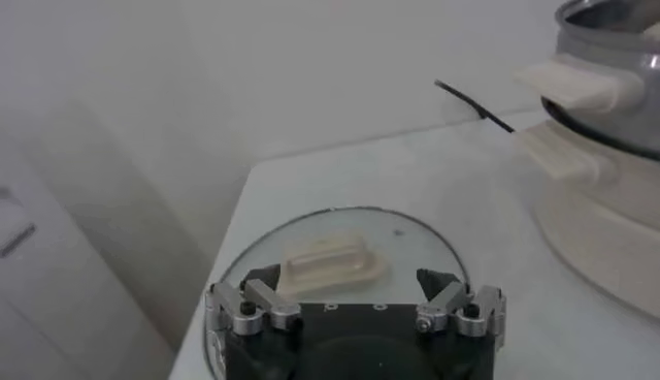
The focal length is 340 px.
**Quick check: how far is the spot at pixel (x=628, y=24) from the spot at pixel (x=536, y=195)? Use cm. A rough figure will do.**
20 cm

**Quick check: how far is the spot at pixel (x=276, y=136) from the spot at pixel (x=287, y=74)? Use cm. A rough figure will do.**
12 cm

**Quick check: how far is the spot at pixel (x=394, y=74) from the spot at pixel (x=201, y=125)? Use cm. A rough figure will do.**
36 cm

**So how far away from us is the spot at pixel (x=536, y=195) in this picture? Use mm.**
437 mm.

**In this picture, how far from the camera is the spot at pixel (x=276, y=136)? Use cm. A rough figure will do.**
Approximately 64 cm.

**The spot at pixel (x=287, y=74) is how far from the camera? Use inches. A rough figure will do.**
That's 23 in.

